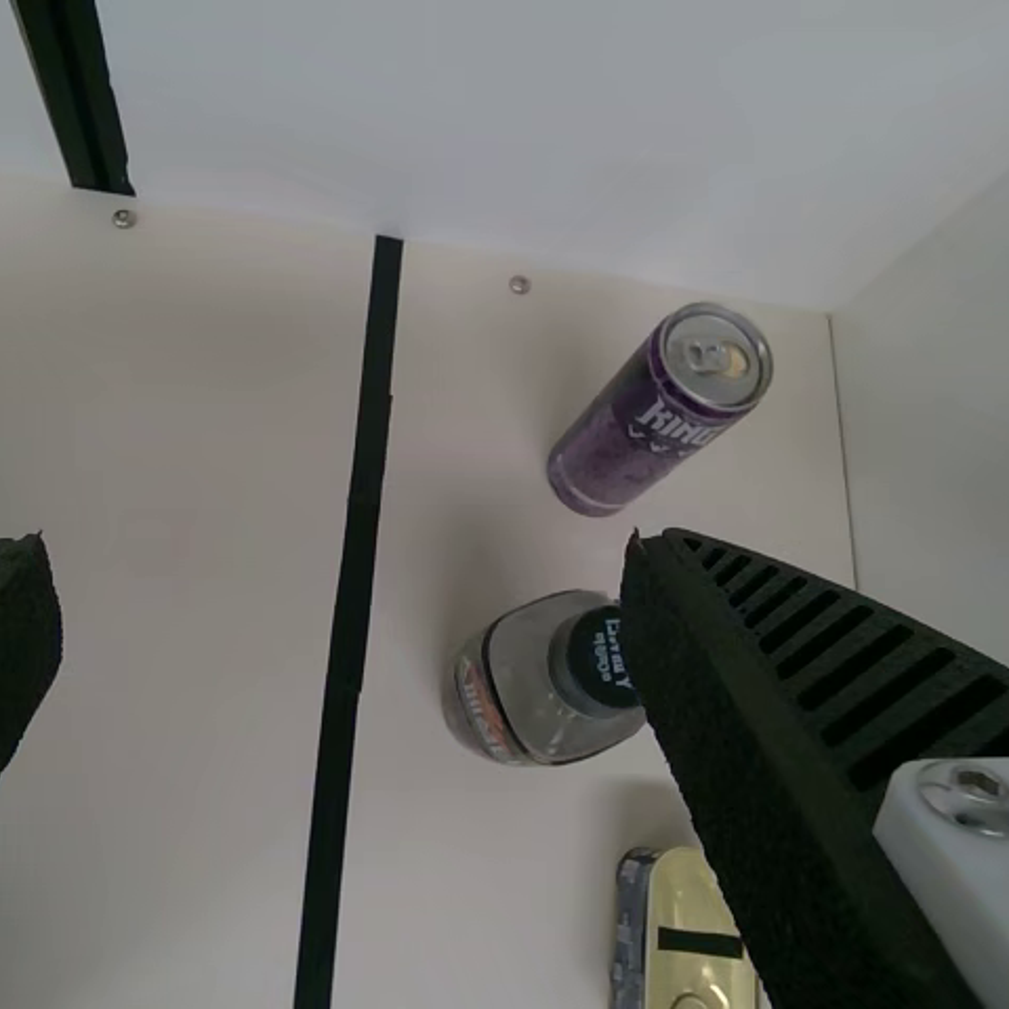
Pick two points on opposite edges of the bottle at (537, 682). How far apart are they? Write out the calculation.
Real size ≈ 6.5 cm
Edge pixels: (519, 608), (558, 765)
Size in pixels = sqrt((558 - 519)^2 + (765 - 608)^2) = 162 px
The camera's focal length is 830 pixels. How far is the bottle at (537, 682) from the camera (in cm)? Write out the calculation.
Depth = focal length * real size / size in pixels = 830 * 6.5 / 162 = 33.3 cm
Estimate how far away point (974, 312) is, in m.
0.45
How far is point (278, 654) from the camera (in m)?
0.44
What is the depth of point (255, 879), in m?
0.41
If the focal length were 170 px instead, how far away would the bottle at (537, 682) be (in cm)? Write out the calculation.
Depth = focal length * real size / size in pixels = 170 * 6.5 / 162 = 6.8 cm
